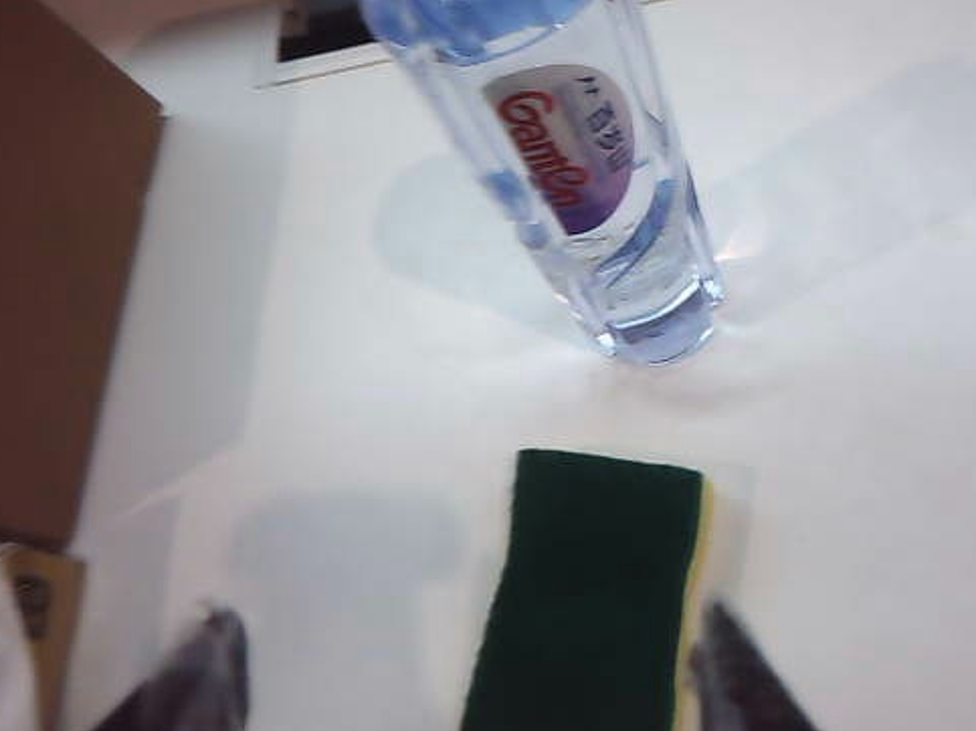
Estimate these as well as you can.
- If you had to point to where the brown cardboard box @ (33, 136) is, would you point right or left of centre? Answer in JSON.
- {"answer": "left"}
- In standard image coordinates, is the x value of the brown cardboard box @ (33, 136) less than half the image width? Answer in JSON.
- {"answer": "yes"}
